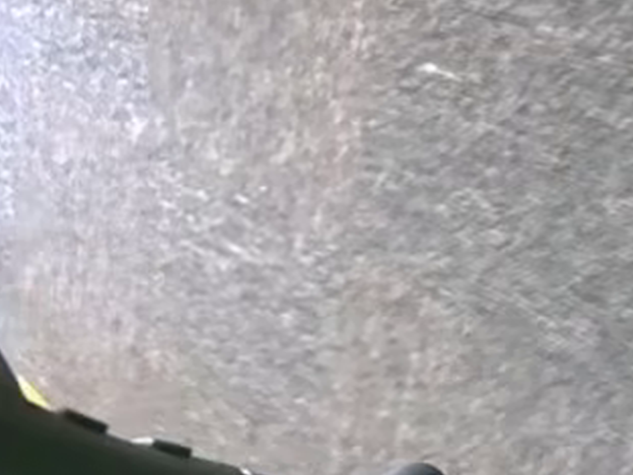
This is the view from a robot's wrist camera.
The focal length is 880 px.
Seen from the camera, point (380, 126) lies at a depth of 71.4 cm.
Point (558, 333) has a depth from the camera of 58.8 cm.
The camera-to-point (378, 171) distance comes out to 72.0 cm.
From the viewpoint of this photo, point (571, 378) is 58.1 cm away.
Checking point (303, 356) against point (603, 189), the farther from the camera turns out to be point (303, 356).
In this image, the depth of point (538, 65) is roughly 58.7 cm.
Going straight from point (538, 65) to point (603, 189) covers 9.9 cm.
